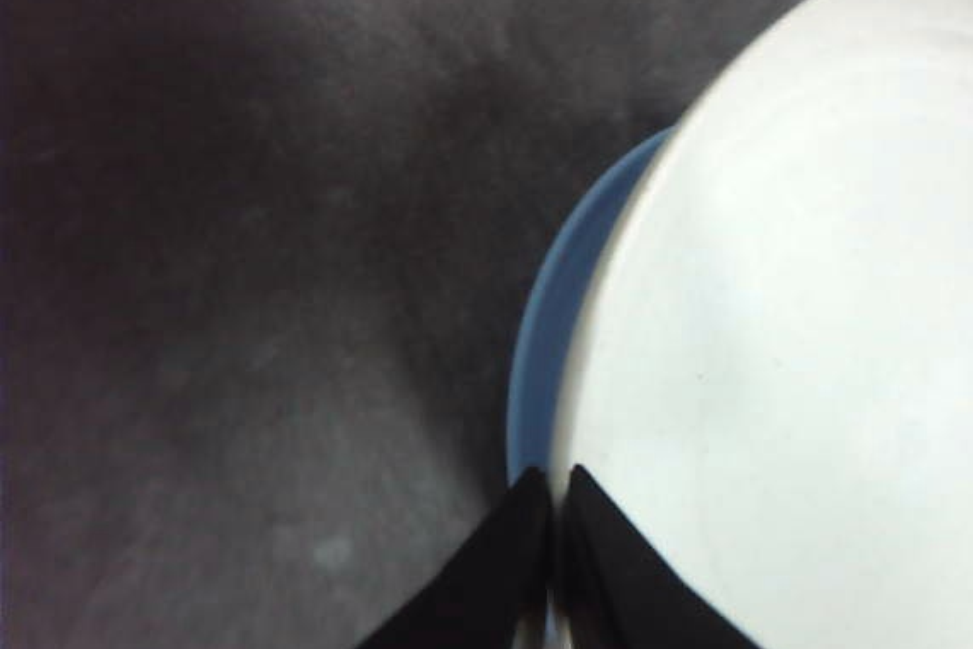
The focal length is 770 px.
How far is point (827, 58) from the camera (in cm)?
14.2
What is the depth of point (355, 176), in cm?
20.9
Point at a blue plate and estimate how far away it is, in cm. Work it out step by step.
Pixel: (551, 312)
Edges: (507, 464), (617, 163)
Size in the image = √((617 − 507)² + (464 − 163)²) = 320 px
Physical size ≈ 9.5 cm
Depth = focal length × physical size ÷ size in the image = 770 × 9.5 ÷ 320 = 22.9 cm
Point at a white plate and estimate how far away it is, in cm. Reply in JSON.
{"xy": [827, 379], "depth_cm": 15.8}
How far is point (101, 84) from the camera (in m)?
0.186
